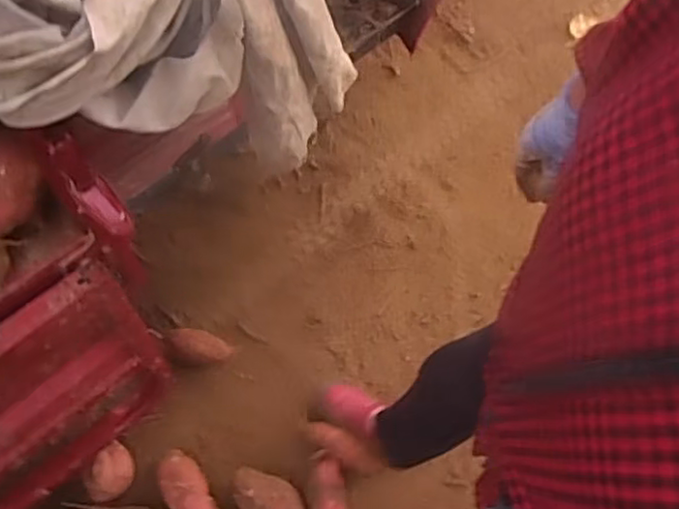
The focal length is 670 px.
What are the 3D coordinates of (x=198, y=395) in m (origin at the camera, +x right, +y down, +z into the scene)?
(-0.286, 0.285, 1.334)

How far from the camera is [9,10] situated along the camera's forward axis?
0.586 metres

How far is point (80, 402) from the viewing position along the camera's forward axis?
100.8cm

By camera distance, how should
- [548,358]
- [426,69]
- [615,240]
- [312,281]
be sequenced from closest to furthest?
[615,240]
[548,358]
[312,281]
[426,69]

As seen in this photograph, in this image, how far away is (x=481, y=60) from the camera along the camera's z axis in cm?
182.3

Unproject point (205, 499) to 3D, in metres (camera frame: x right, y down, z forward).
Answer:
(-0.247, 0.454, 1.219)

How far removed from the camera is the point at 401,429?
4.114 ft

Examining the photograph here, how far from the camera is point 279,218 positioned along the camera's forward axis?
158.0 centimetres

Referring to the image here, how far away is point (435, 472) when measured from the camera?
1310mm

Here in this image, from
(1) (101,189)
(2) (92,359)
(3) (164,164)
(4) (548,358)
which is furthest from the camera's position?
(3) (164,164)

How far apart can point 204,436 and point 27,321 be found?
22.40 inches

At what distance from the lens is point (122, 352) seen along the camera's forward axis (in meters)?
1.019

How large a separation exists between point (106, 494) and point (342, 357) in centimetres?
54.0

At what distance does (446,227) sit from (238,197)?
494mm

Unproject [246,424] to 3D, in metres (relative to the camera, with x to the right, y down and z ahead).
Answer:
(-0.187, 0.342, 1.334)

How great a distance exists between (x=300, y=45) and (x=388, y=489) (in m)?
0.828

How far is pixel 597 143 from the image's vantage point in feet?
0.931

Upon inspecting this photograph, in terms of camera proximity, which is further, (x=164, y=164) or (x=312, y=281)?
(x=312, y=281)

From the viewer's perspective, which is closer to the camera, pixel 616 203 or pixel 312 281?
pixel 616 203

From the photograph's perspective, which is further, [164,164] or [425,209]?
[425,209]

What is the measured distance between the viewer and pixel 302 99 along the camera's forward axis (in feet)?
3.228

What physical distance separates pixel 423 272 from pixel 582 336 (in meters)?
1.253

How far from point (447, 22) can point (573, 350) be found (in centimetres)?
178.2
